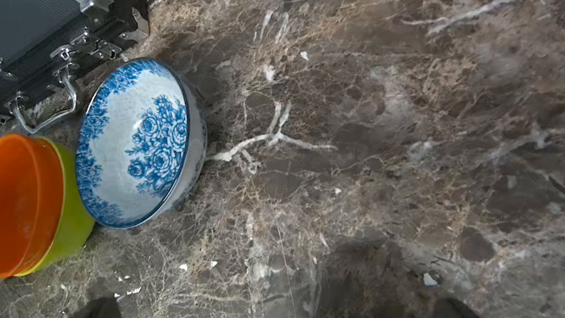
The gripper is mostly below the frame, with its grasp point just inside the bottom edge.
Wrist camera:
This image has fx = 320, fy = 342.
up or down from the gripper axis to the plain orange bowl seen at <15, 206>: down
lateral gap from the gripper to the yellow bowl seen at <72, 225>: 168 mm to the left
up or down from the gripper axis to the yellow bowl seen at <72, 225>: down
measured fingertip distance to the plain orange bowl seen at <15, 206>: 315 mm
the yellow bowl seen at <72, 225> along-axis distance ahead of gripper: 143 mm
